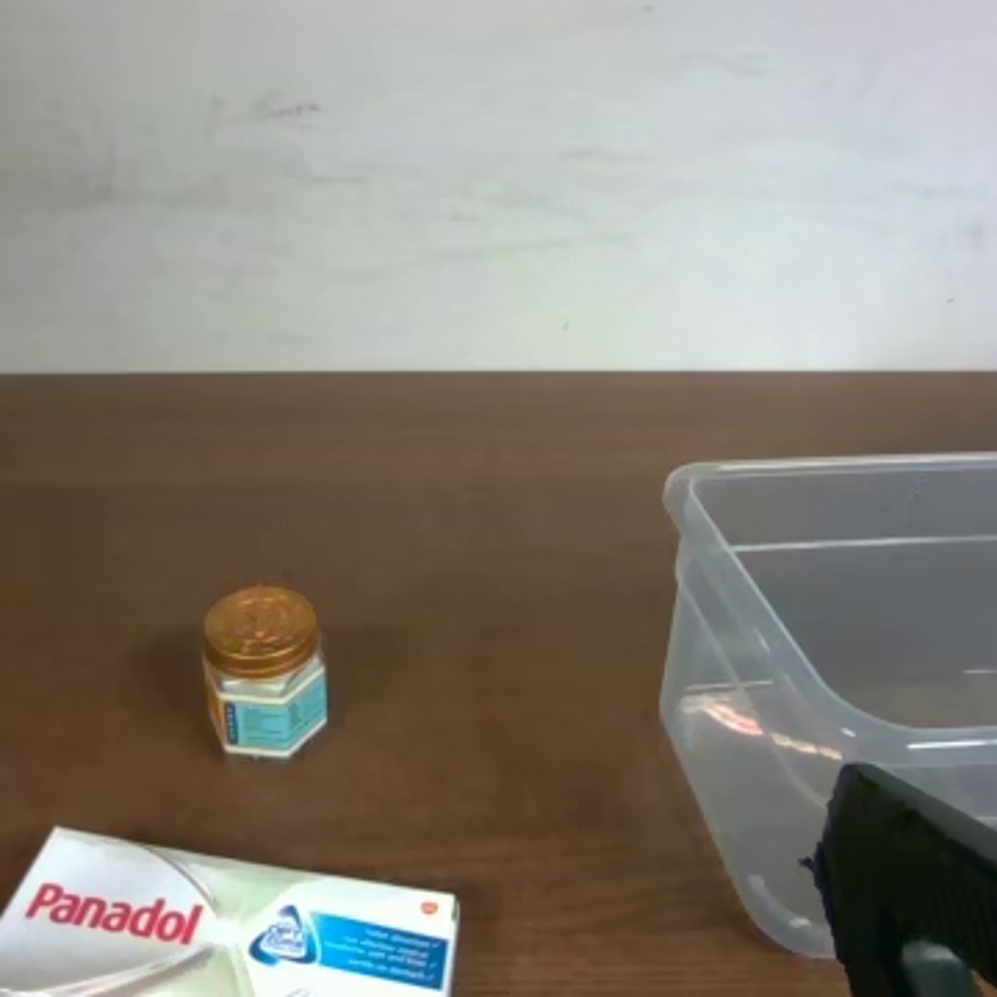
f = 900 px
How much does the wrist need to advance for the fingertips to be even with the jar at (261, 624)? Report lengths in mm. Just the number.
189
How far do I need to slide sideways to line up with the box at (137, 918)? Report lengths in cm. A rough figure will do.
7 to the left
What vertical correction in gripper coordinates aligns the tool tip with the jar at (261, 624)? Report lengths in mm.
102 down
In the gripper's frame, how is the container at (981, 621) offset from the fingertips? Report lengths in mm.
231 to the right; 125 down; 225 forward
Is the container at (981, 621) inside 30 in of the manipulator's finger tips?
Yes
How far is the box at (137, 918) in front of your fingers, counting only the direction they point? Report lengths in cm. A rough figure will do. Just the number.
9
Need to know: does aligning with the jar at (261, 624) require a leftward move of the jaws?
Yes
